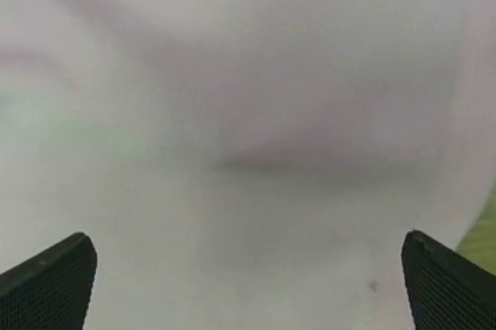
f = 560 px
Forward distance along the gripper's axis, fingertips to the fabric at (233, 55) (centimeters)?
Approximately 6.5cm
